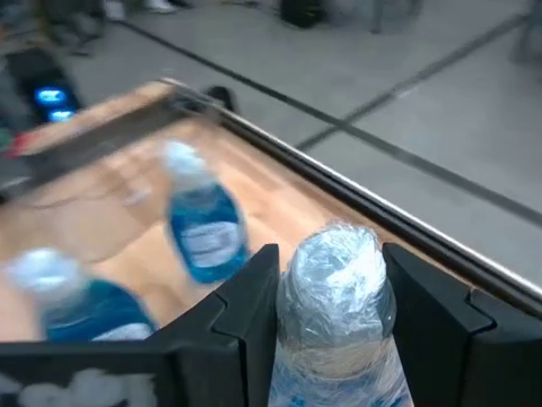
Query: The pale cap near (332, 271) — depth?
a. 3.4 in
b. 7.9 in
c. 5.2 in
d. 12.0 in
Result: a.
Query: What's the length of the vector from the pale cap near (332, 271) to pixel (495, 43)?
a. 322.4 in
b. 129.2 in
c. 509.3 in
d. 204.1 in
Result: b.
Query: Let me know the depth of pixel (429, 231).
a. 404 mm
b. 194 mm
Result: a.
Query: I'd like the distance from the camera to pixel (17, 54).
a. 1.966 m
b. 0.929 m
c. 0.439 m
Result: a.
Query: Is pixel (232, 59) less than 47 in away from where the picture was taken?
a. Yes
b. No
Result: b.
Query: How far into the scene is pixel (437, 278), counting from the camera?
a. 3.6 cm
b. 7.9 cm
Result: b.
